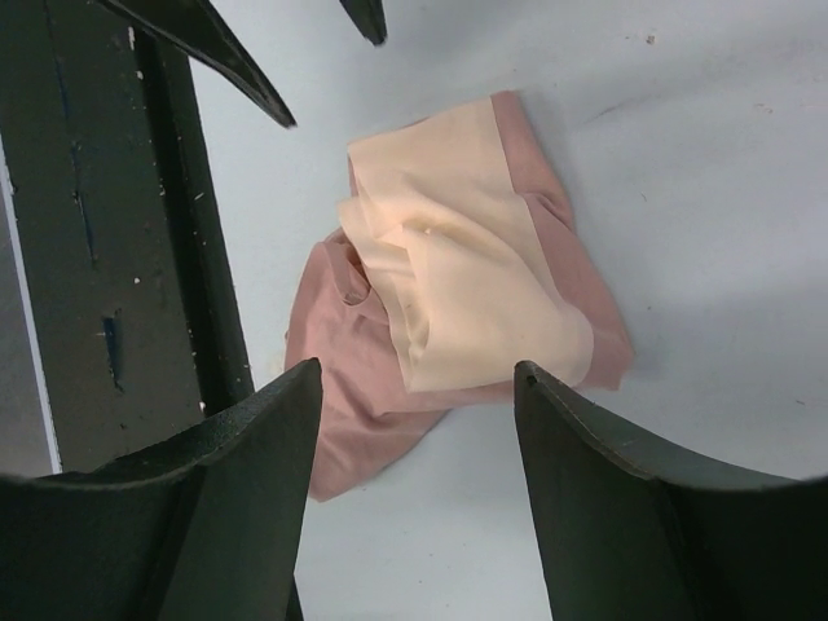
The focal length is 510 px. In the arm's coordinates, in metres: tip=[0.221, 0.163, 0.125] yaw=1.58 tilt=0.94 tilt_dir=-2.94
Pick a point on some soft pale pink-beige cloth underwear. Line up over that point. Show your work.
Soft pale pink-beige cloth underwear: pixel (375, 419)
Spot straight below the gripper: (459, 358)
Gap right in the image ≈ -0.046 m
Gap up in the image ≈ -0.032 m
Image right, in the arm's axes = (cos(yaw), sin(yaw)) = (cos(1.58), sin(1.58)) = (-0.009, 1.000)
Image up, in the arm's axes = (-sin(yaw), cos(yaw)) = (-1.000, -0.009)
Move = gap right · image right + gap up · image up = -0.046 · (-0.009, 1.000) + (-0.032) · (-1.000, -0.009) = (0.032, -0.046) m
Target = tip + move = (0.221, 0.163) + (0.032, -0.046) = (0.253, 0.117) m
Distance to move = √(0.032² + (-0.046)²) = 0.056 m
Lined up already (within 0.02 m)? 0.056 ≥ 0.02, so no
